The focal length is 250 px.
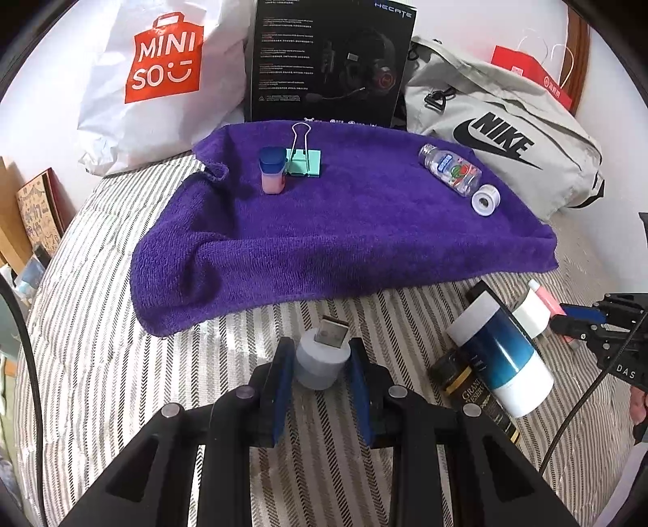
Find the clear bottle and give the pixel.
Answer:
[450, 169]

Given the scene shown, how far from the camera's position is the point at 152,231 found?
106 millimetres

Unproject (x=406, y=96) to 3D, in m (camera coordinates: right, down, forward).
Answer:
(0.135, -0.290, 0.294)

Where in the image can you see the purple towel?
(344,227)

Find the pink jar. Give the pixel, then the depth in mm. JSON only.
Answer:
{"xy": [272, 170], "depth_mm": 176}

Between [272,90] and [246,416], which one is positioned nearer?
[246,416]

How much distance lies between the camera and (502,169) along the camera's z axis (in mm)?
265

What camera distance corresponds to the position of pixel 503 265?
17.1cm

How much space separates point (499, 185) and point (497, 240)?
15.7 cm

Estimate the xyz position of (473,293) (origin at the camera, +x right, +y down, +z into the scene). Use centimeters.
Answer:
(10.8, 0.9, 15.2)

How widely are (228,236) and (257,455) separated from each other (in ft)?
0.429

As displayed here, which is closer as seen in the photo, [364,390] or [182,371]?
[364,390]

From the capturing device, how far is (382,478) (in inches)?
3.45

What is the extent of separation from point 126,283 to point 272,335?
115mm

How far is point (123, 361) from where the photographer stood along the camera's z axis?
0.348 ft

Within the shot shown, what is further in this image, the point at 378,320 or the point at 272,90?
the point at 272,90

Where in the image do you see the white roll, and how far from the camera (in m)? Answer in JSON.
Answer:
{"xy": [485, 200], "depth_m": 0.222}

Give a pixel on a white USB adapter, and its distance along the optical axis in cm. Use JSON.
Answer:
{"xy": [323, 357], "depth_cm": 10.0}

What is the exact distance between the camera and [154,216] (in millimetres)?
182

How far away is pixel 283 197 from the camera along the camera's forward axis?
0.196 m

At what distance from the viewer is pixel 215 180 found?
0.497 feet

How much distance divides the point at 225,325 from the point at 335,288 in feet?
0.215

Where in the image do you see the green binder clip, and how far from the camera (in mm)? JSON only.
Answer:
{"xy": [305, 161], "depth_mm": 217}
